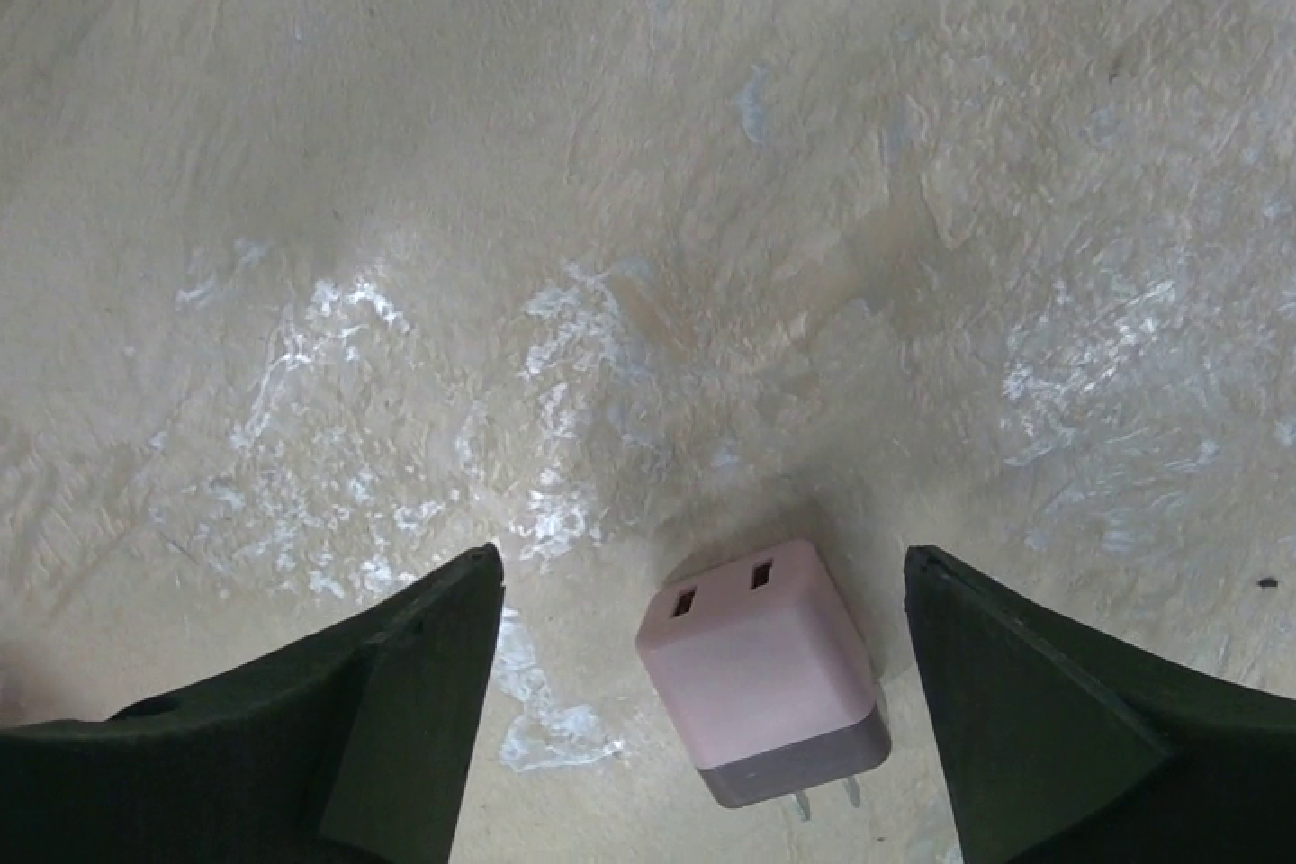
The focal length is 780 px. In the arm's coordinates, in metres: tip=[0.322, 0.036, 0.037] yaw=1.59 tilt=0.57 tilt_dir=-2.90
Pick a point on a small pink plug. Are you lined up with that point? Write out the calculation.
Small pink plug: at (760, 672)
Where the gripper would land: (722, 533)
Gap right in the image ≈ 0.011 m
Gap up in the image ≈ -0.019 m
Image right, in the arm's axes = (cos(yaw), sin(yaw)) = (cos(1.59), sin(1.59)) = (-0.019, 1.000)
Image up, in the arm's axes = (-sin(yaw), cos(yaw)) = (-1.000, -0.019)
Move = gap right · image right + gap up · image up = 0.011 · (-0.019, 1.000) + (-0.019) · (-1.000, -0.019) = (0.019, 0.011) m
New position = tip + move = (0.322, 0.036) + (0.019, 0.011) = (0.341, 0.047) m
Length of the move = √(0.019² + 0.011²) = 0.022 m
Lined up (within 0.02 m)? 0.022 ≥ 0.02, so no
